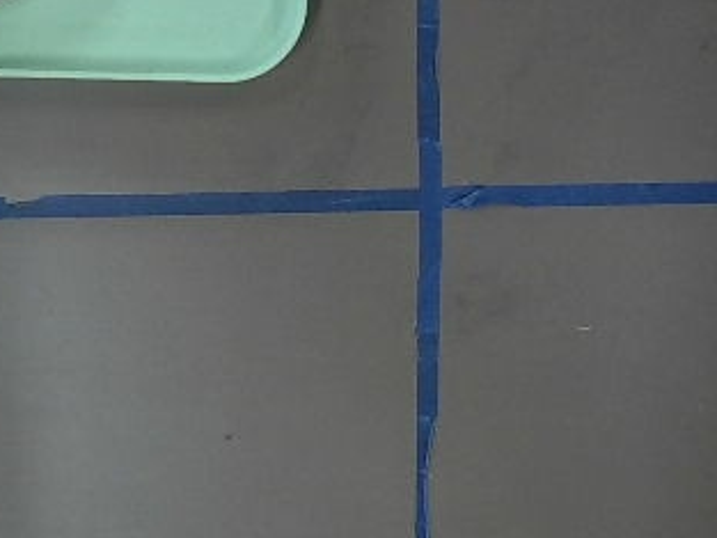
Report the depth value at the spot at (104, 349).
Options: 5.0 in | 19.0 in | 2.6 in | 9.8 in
19.0 in
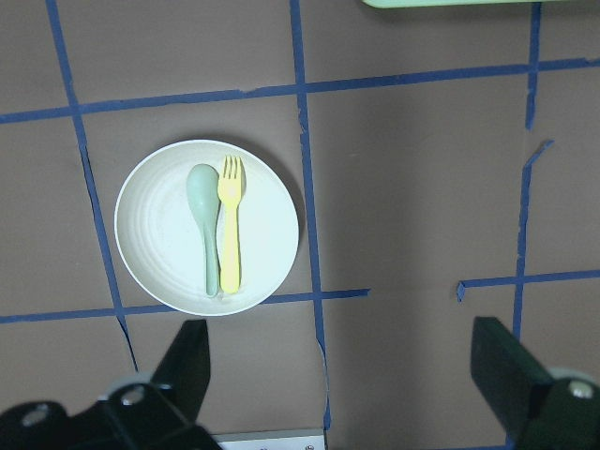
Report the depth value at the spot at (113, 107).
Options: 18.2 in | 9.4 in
18.2 in
